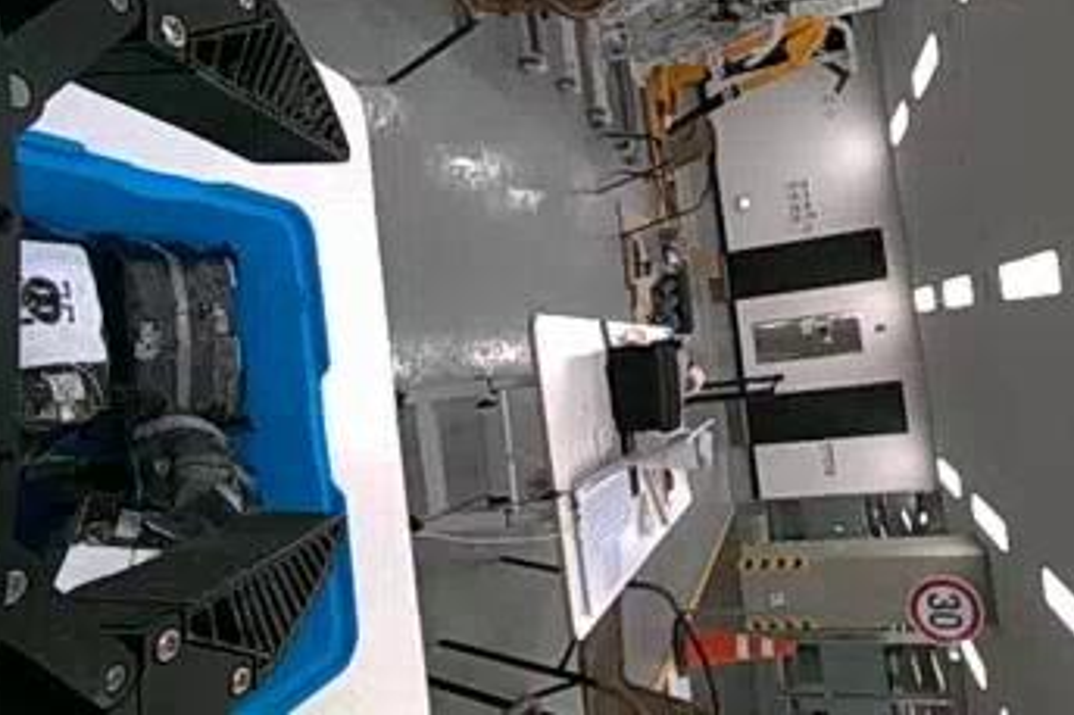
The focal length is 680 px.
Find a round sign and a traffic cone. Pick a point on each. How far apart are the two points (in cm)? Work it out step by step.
Round sign: pixel (947, 610), depth ≈ 436.1 cm
Traffic cone: pixel (735, 647), depth ≈ 460.5 cm
Gap across the image ≈ 137.6 cm
Depth gap = 460.5 - 436.1 = 24.4 cm
Straight-line distance = sqrt(gap across the image^2 + depth gap^2) = sqrt(137.6^2 + 24.4^2) = 139.7 cm
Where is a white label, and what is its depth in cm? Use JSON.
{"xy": [64, 301], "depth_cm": 34.5}
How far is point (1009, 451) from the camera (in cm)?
585.2
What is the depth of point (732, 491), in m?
9.319
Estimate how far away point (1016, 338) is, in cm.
528.9
